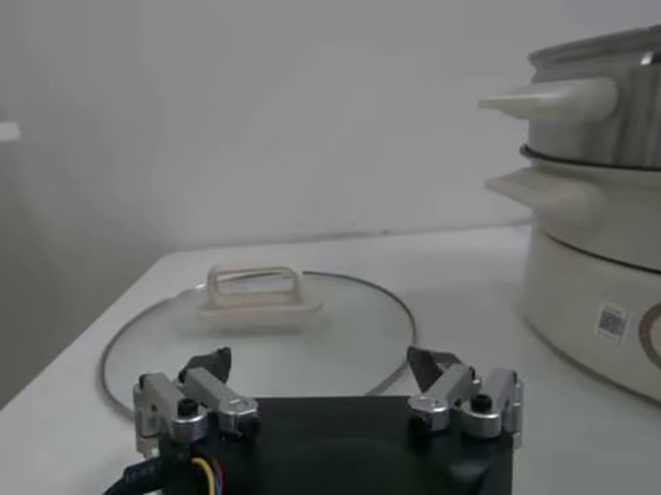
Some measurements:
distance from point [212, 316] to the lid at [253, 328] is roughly 42 mm
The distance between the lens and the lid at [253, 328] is 428 mm.
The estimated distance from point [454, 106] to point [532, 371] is 424 mm.
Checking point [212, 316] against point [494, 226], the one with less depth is point [212, 316].
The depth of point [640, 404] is 291 mm.
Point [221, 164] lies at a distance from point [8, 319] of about 500 mm.
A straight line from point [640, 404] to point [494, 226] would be 429 mm long.
